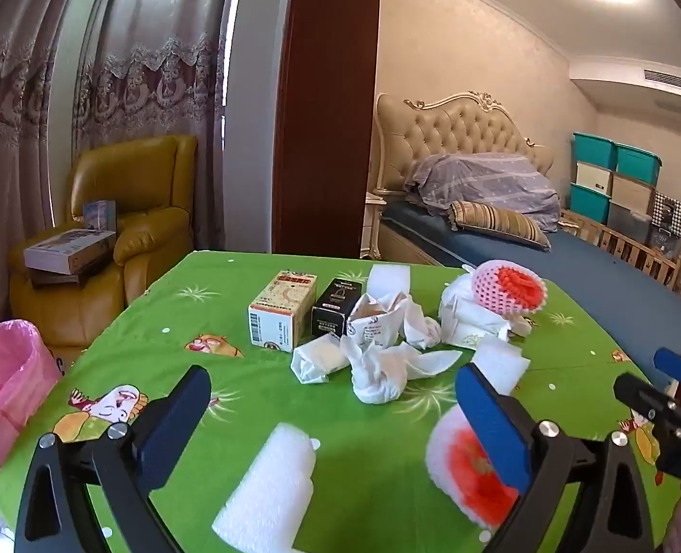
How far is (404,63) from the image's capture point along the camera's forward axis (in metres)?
1.75

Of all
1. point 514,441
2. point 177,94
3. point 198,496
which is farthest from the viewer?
point 177,94

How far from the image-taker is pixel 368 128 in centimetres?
78.0

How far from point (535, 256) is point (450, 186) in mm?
704

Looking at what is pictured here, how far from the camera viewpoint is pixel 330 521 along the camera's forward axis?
0.489ft

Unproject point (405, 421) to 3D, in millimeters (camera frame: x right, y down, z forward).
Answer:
(59, 129, 236)

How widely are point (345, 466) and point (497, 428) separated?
15.9 cm

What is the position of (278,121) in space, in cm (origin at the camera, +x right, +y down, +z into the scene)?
(-16.8, -42.4, 71.7)

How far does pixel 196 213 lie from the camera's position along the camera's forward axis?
1.65m

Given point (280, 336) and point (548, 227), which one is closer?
point (280, 336)

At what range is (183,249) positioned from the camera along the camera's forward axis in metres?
1.25

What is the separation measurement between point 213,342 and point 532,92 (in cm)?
333.0

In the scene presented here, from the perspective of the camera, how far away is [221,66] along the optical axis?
1302 mm

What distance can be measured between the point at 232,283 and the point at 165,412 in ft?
1.29

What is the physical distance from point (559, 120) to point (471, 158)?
192.4 centimetres

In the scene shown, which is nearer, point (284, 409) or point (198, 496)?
point (198, 496)

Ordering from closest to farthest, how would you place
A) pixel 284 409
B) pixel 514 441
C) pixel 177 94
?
1. pixel 514 441
2. pixel 284 409
3. pixel 177 94

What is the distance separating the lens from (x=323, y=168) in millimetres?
797

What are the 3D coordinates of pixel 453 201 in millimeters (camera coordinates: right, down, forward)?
(634, -420, 1536)

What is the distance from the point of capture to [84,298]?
0.77 meters

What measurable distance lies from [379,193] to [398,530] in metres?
2.05

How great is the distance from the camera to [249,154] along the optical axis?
147.3 centimetres

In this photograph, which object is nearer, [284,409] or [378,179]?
[284,409]
